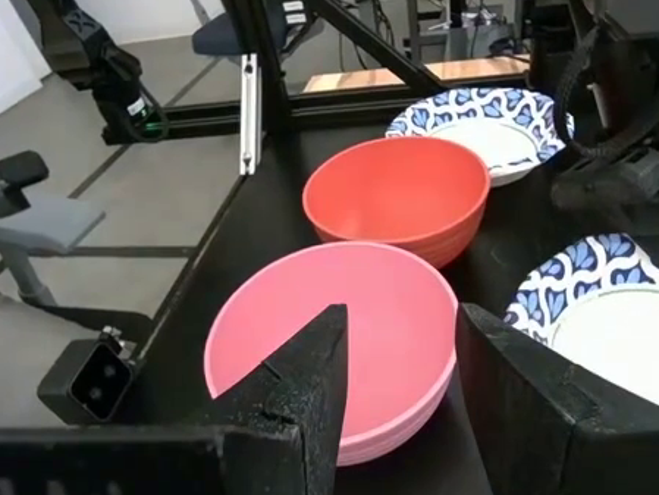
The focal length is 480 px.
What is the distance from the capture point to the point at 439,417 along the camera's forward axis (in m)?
0.299

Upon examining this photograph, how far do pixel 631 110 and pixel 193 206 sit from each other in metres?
2.138

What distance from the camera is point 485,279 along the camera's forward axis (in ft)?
1.250

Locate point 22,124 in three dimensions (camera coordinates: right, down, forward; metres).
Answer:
(-2.214, -0.894, 3.626)

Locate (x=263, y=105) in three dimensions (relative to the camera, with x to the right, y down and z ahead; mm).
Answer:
(-87, -191, 651)

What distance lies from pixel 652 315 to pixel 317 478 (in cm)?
32.7

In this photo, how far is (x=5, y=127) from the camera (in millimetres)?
3637

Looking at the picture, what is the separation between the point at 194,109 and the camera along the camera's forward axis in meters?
0.742

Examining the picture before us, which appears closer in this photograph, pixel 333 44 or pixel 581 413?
pixel 581 413

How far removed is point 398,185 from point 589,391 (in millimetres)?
390

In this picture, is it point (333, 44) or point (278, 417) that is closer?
point (278, 417)

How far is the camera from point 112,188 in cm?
256.1

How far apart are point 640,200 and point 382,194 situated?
23.9cm

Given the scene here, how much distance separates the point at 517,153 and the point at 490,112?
2.91 inches

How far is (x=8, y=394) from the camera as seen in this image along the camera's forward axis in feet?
2.165

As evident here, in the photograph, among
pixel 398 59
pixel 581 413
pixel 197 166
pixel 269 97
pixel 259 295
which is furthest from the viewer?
pixel 197 166

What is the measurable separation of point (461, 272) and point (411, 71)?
30.7 centimetres

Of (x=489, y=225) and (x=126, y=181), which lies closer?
(x=489, y=225)

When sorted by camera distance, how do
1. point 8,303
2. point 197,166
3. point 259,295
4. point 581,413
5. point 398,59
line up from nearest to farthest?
point 581,413 < point 259,295 < point 398,59 < point 8,303 < point 197,166

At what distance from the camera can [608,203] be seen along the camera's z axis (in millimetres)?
252

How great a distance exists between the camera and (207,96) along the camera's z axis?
3.114 metres

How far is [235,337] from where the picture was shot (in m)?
0.307

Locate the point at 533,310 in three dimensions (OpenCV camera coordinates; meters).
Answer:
(0.134, 0.041, 0.303)
